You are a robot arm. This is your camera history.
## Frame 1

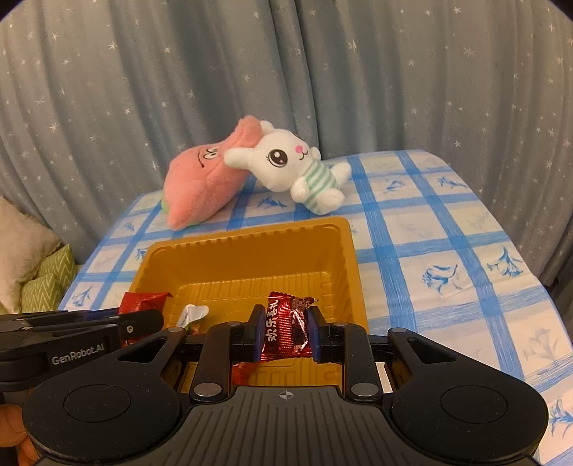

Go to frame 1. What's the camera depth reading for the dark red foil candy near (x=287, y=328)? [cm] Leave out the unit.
13.1

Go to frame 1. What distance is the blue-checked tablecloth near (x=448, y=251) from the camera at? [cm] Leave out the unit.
31.7

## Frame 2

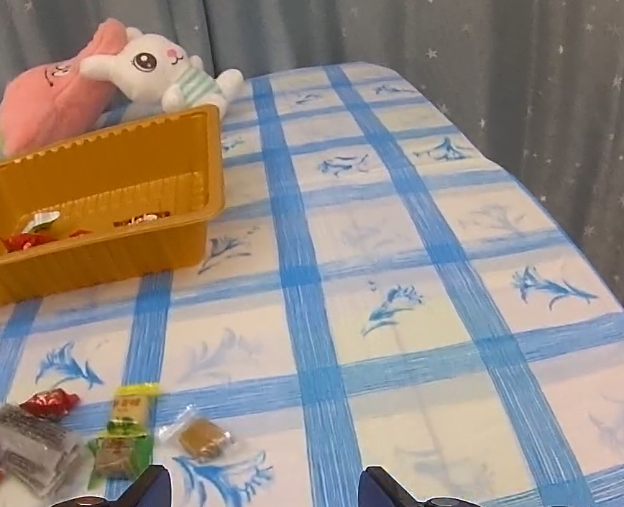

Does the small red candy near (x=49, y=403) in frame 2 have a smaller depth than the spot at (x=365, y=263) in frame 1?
yep

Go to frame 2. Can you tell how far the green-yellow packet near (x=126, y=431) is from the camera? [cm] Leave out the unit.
29.0

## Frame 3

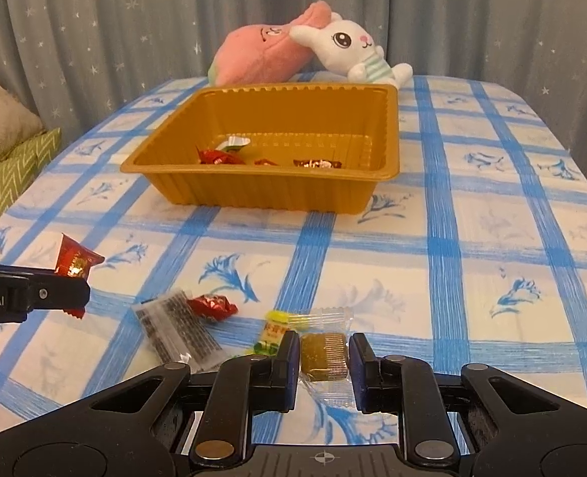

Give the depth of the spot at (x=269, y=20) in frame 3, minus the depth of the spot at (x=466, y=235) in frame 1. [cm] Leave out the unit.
44.9

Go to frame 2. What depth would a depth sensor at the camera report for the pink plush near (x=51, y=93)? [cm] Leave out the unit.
61.6

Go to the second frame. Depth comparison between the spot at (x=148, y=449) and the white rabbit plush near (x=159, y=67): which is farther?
white rabbit plush near (x=159, y=67)

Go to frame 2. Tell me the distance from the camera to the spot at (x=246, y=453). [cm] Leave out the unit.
27.9

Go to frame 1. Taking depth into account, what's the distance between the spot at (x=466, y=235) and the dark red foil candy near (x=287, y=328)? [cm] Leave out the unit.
33.3

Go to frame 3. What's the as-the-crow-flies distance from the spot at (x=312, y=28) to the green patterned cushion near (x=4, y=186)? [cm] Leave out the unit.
84.2

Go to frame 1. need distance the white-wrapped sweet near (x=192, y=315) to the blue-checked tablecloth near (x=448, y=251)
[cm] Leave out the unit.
33.8

